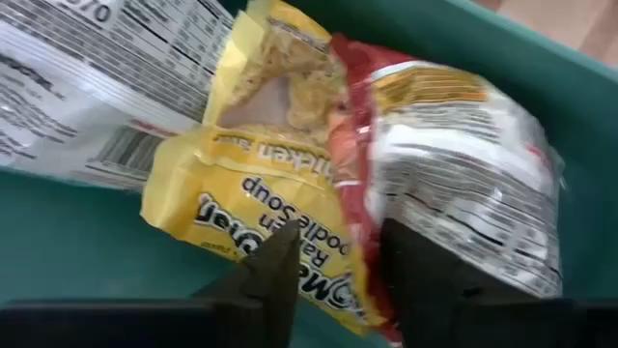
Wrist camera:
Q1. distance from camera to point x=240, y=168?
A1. 14.4 cm

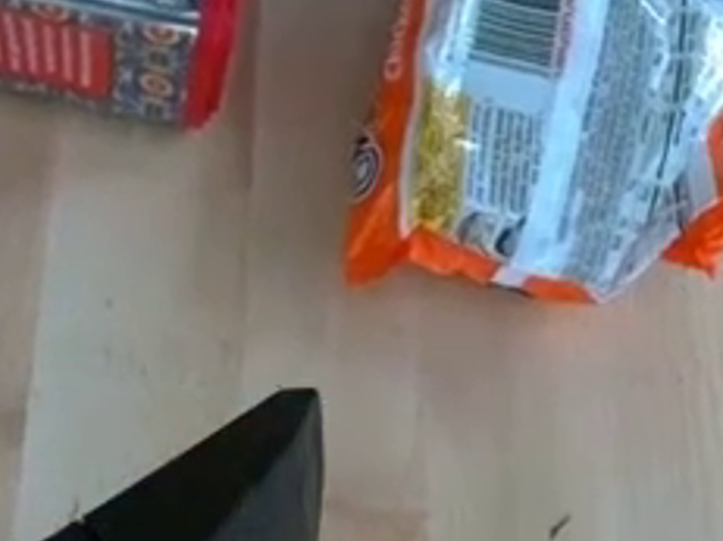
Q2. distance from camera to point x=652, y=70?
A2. 25.4 cm

